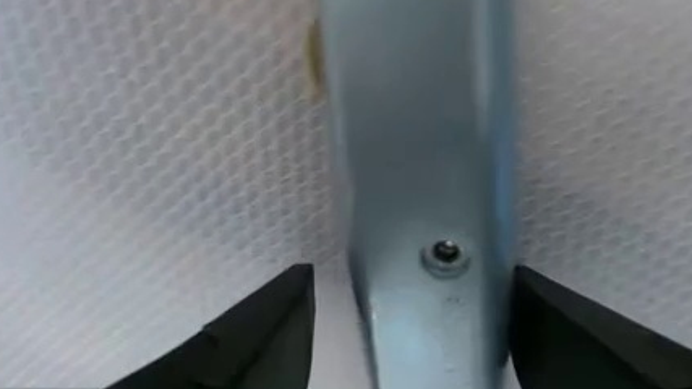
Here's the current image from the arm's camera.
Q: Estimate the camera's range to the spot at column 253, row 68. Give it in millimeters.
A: Around 95 mm.
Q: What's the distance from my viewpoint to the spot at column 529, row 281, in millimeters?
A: It's roughly 93 mm from the lens.
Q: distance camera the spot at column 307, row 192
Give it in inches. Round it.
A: About 4 in.
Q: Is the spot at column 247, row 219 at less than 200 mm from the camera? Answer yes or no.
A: Yes
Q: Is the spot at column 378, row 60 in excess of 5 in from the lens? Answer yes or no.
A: No
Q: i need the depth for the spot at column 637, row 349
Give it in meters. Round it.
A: 0.07 m from the camera.
